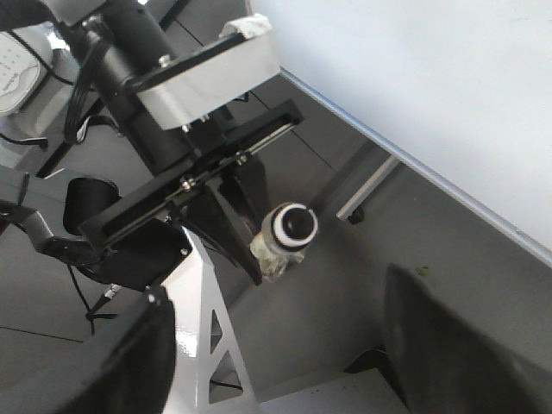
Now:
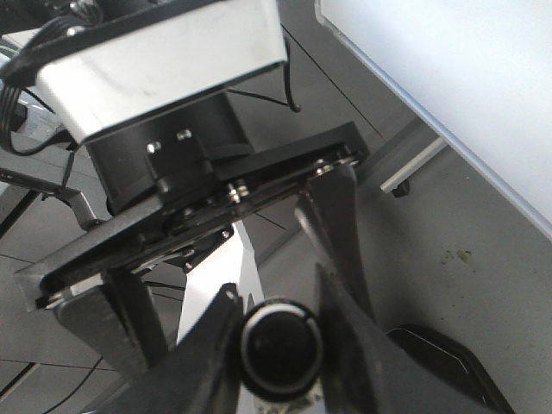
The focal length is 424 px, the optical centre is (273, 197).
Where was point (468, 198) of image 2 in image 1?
[418, 217]
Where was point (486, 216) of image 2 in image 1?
[436, 231]
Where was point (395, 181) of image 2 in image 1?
[349, 208]
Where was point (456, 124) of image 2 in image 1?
[387, 127]
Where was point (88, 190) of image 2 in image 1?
[45, 208]
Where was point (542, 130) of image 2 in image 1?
[454, 115]
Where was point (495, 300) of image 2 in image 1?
[455, 310]
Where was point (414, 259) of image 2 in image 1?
[376, 280]
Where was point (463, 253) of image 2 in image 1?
[421, 269]
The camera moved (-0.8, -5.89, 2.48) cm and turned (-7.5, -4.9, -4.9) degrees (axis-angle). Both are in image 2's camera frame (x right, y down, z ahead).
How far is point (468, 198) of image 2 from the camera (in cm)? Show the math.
Match in image 1: (418, 217)
Lens distortion: small
Corrected for the turn = (418, 217) rotated by (7.5, 4.9, 4.9) degrees = (460, 176)
Parallax in y = 176 - 198 = -22 px
Pixels from centre = 176 - 197 = -21 px
Depth = (focal length * move down - pixels from centre * move ahead) / parallax = (424 * (-5.89) - (-21) * 2.48) / (-22) = (-2497.36 - (-52.08)) / (-22) = -2445.28 / (-22) = 111.1 cm
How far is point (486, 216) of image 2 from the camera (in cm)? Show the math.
Match in image 1: (436, 231)
Lens distortion: small
Corrected for the turn = (436, 231) rotated by (7.5, 4.9, 4.9) degrees = (477, 192)
Parallax in y = 192 - 216 = -24 px
Pixels from centre = 192 - 197 = -5 px
Depth = (focal length * move down - pixels from centre * move ahead) / parallax = (424 * (-5.89) - (-5) * 2.48) / (-24) = (-2497.36 - (-12.4)) / (-24) = -2484.96 / (-24) = 103.5 cm
